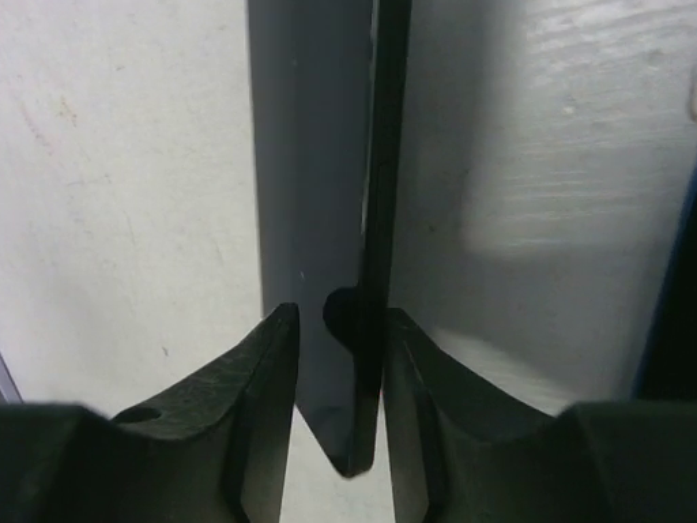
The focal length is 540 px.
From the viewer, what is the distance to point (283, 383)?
126 mm

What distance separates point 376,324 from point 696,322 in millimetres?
67

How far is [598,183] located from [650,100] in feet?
0.061

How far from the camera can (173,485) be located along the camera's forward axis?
2.02 inches

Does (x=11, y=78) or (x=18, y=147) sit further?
(x=18, y=147)

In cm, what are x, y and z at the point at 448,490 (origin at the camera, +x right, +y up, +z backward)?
(1.2, -2.7, -6.4)

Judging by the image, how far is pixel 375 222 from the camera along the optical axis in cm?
12.1

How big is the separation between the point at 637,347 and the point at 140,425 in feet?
0.335

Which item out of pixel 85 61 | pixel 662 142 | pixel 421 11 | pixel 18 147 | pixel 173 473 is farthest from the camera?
pixel 18 147

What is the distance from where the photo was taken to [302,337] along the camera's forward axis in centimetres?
16.2

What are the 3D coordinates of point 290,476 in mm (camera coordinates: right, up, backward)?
(-26, -96, -242)

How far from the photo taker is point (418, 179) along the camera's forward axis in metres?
0.137

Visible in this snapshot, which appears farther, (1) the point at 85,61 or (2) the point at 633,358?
(1) the point at 85,61

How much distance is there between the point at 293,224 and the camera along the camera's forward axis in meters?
0.155

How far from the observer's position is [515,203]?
0.123 meters

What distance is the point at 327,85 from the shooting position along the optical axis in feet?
0.404

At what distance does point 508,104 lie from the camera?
11.5cm

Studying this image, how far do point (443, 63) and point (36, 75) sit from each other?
22.5 centimetres

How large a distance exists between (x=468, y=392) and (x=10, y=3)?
0.913 ft

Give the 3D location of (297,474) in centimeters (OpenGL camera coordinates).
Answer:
(-2.3, -9.4, -23.8)

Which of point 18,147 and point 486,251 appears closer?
point 486,251

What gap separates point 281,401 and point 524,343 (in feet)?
0.205

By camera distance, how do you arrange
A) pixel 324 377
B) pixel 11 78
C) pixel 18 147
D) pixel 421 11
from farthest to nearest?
1. pixel 18 147
2. pixel 11 78
3. pixel 324 377
4. pixel 421 11
